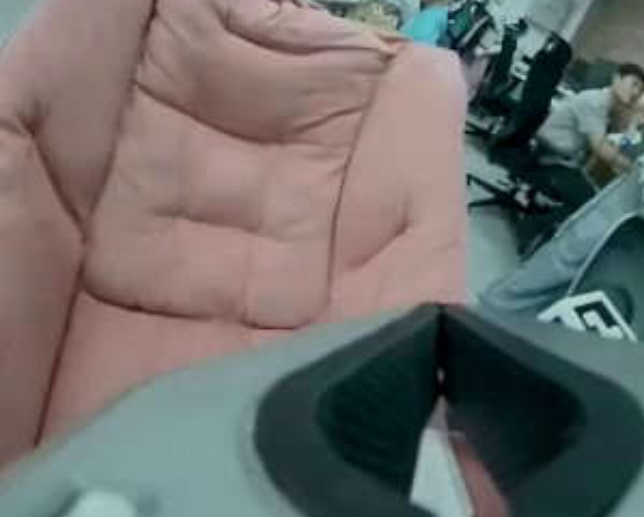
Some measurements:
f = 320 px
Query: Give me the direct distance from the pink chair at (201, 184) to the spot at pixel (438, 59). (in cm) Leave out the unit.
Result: 41.9
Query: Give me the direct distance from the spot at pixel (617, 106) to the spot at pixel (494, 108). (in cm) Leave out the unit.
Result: 158.7
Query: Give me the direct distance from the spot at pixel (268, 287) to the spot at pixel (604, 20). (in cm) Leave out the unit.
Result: 458.6
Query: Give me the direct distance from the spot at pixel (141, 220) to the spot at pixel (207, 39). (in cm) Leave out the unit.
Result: 25.8
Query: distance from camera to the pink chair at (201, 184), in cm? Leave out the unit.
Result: 47.0
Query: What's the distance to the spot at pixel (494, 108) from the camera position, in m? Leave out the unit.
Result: 2.437
